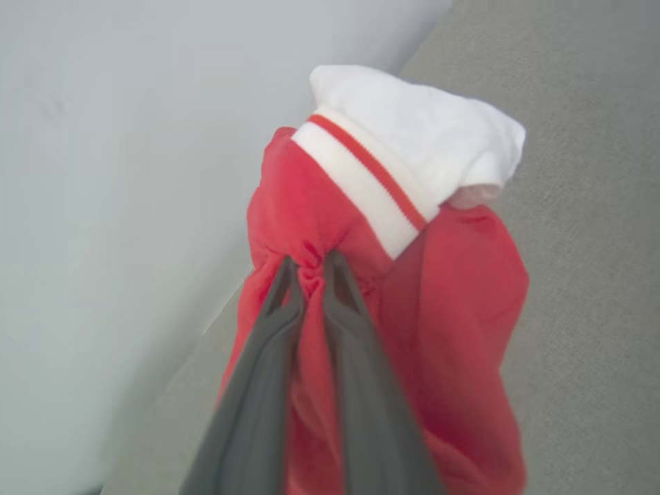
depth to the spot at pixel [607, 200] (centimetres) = 34.5
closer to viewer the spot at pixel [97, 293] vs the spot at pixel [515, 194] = spot at pixel [515, 194]
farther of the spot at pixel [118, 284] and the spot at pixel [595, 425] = spot at pixel [118, 284]
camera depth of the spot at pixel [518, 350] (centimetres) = 32.4
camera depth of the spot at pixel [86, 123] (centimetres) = 33.4
